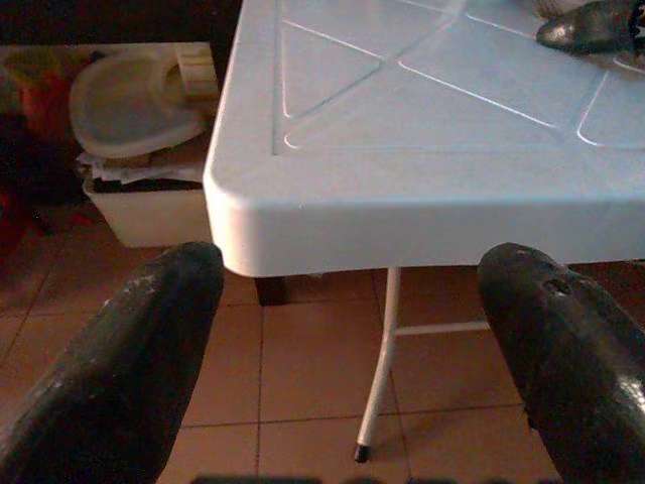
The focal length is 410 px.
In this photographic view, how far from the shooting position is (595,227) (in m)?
0.169

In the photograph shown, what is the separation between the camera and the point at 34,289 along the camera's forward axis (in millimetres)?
978

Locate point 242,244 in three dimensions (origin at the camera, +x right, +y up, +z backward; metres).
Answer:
(-0.033, 0.000, -0.165)

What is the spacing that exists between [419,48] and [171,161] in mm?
755

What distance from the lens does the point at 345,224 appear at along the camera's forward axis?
159 mm

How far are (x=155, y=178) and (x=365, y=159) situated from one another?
0.826 meters

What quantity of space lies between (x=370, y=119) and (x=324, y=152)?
0.117ft

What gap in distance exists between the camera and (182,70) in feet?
3.096

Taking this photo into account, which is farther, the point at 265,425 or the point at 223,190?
the point at 265,425

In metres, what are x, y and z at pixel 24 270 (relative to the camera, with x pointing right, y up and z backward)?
(-0.746, -0.066, -1.017)

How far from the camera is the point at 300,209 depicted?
154 millimetres

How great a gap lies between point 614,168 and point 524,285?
131 mm

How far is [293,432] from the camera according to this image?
2.559 feet

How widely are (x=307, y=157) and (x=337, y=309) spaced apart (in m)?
0.793

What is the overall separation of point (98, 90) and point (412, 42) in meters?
0.996

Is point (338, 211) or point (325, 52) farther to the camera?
point (325, 52)

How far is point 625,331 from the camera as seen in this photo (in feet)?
0.205

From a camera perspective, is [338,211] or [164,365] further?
[338,211]

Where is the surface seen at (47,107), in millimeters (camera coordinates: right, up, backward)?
(-661, 327, -975)

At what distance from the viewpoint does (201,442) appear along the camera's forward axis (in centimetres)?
76.8

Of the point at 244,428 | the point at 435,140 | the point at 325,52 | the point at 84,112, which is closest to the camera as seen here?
the point at 435,140

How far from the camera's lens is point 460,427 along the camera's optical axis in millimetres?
782

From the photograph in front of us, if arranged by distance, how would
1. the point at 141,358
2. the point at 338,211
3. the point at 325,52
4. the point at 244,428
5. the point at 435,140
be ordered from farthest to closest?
the point at 244,428 → the point at 325,52 → the point at 435,140 → the point at 338,211 → the point at 141,358
